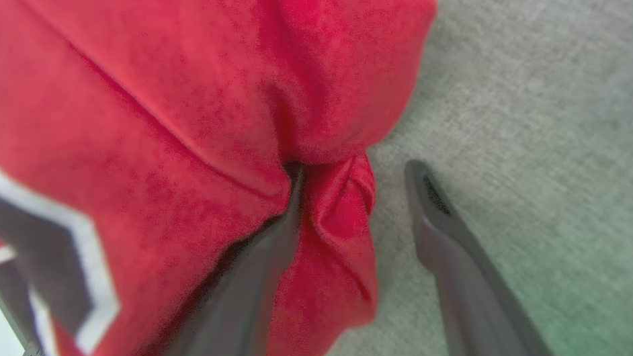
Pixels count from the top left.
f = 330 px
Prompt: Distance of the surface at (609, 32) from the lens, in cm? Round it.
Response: The range from the camera to the surface at (609, 32) is 6cm.

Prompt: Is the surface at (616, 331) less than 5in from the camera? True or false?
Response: True

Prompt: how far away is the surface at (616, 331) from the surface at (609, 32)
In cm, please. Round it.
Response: The distance of the surface at (609, 32) from the surface at (616, 331) is about 7cm.

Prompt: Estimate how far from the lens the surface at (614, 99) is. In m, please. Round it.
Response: The surface at (614, 99) has a depth from the camera of 0.06m.

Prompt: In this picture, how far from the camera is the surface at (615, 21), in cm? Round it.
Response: Seen from the camera, the surface at (615, 21) lies at a depth of 6cm.

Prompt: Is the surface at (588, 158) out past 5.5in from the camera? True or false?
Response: False

